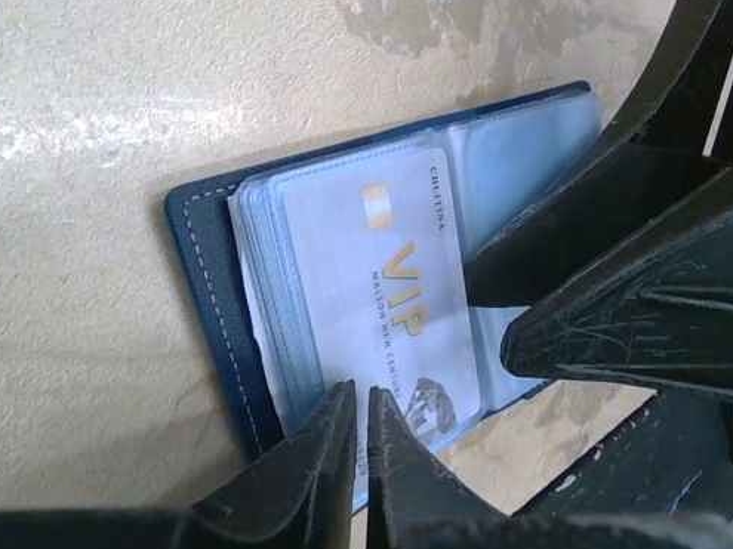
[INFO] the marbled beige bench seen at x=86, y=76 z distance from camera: 12 centimeters
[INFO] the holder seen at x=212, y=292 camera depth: 13 centimeters
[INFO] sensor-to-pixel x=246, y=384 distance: 14 centimeters
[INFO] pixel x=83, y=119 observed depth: 12 centimeters
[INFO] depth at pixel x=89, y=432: 12 centimeters
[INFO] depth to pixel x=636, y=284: 13 centimeters
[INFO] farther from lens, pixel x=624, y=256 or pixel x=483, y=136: Pixel x=483, y=136
